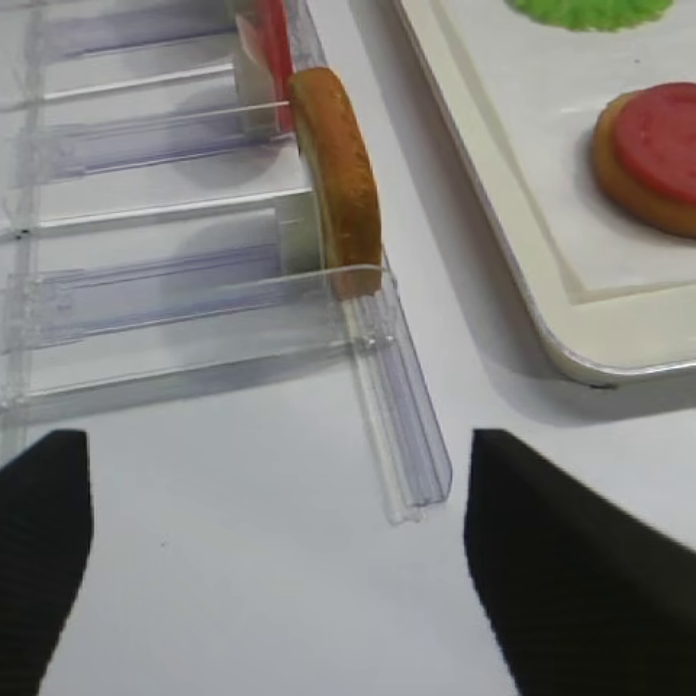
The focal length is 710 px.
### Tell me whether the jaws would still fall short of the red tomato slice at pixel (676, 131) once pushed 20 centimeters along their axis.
Yes.

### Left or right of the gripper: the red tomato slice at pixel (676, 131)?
Right.

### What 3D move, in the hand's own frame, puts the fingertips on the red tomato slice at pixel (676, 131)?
Right by 20.0 centimeters; up by 2.5 centimeters; forward by 26.0 centimeters.

